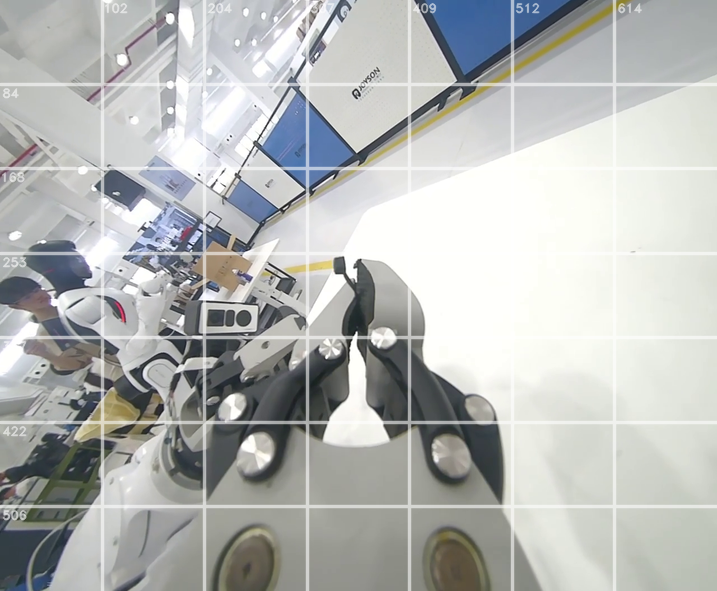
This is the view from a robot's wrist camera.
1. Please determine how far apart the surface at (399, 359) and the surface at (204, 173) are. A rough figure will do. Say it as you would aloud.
Six hundred twenty-eight centimetres.
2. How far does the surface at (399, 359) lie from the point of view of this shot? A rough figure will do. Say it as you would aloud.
Eight centimetres.
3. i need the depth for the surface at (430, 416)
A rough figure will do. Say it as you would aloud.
Seven centimetres.
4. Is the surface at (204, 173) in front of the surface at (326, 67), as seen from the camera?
No.
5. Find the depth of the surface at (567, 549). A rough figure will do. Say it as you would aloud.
Eighteen centimetres.
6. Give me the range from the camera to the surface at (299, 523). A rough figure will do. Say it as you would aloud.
Five centimetres.
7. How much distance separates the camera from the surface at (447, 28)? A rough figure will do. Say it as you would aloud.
Two hundred twelve centimetres.
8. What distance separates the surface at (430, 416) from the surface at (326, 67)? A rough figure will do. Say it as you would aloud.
Three hundred forty-eight centimetres.
